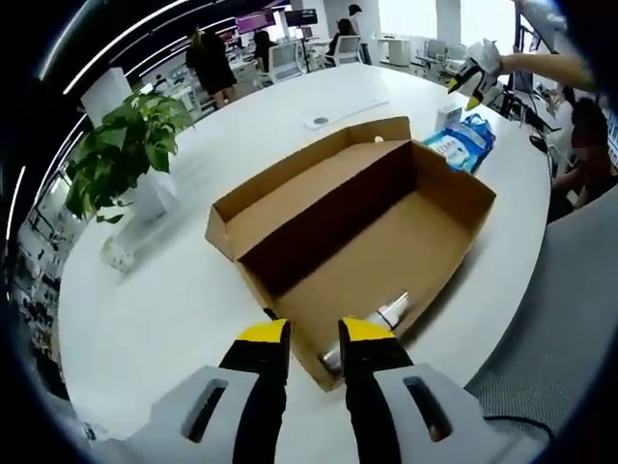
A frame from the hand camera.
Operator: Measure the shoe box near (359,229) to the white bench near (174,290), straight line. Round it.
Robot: 34cm
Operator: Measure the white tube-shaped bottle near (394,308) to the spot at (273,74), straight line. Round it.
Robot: 268cm
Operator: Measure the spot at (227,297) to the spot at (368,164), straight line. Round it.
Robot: 27cm
